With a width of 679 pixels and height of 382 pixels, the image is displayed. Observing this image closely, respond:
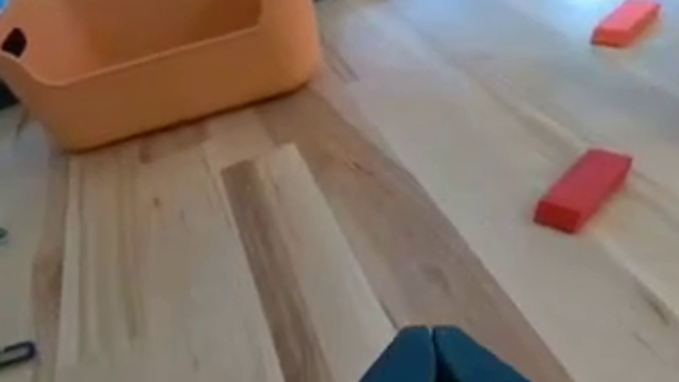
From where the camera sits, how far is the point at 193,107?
0.439 metres

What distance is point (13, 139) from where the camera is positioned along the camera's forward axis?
19.65 inches

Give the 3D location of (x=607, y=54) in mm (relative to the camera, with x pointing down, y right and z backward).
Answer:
(-77, 152, -390)

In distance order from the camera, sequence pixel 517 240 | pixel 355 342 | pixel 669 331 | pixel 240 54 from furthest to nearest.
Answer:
pixel 240 54, pixel 517 240, pixel 355 342, pixel 669 331

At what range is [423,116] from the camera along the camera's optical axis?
1.260ft

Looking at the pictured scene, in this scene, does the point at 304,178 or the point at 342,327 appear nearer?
the point at 342,327

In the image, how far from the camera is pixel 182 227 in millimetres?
352

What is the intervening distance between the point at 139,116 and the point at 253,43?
8.4cm

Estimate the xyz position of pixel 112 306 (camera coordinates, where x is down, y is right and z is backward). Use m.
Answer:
(0.052, -0.102, -0.312)

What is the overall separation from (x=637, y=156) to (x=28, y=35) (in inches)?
15.55

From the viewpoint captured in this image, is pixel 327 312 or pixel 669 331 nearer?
pixel 669 331

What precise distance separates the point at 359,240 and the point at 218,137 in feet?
0.498

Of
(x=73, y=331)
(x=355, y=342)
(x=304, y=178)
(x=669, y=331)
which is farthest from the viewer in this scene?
(x=304, y=178)

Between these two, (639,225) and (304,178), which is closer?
(639,225)

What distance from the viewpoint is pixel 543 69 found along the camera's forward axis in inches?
15.51

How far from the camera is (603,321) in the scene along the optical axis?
0.234 m

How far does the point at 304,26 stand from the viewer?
42.8cm

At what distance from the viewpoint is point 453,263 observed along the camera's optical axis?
10.94 inches

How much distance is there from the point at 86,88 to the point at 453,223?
0.787 feet

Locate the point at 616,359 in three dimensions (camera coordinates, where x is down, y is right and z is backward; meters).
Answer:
(0.055, 0.091, -0.220)

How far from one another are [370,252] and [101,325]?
0.121 metres

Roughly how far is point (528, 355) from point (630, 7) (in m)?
0.273

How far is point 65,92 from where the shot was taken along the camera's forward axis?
41.2cm
